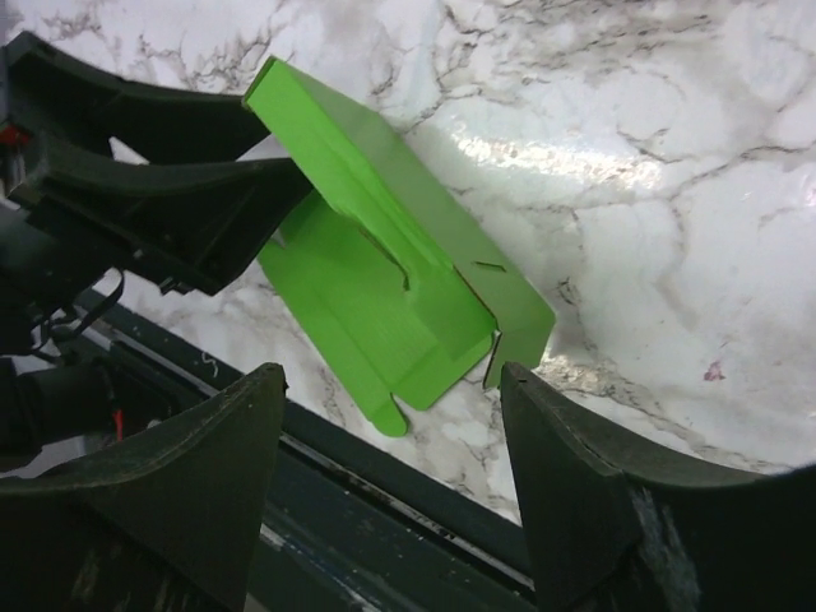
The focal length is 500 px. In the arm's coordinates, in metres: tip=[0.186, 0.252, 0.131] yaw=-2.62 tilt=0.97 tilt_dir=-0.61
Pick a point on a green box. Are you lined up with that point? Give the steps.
Green box: at (398, 338)
Where the gripper would land, going straight down: (524, 340)
Offset right in the picture ≈ -0.072 m
Offset up in the picture ≈ -0.001 m
Picture right, in the arm's axes = (cos(yaw), sin(yaw)) = (cos(-2.62), sin(-2.62)) = (-0.867, -0.498)
Picture up, in the arm's axes = (-sin(yaw), cos(yaw)) = (0.498, -0.867)
Move = offset right × picture right + offset up × picture up = -0.072 × (-0.867, -0.498) + (-0.001) × (0.498, -0.867) = (0.062, 0.037) m
Goal = tip + move = (0.186, 0.252) + (0.062, 0.037) = (0.248, 0.289) m
Length of the move = √(0.062² + 0.037²) = 0.072 m
Lined up (within 0.02 m)? 0.072 ≥ 0.02, so no
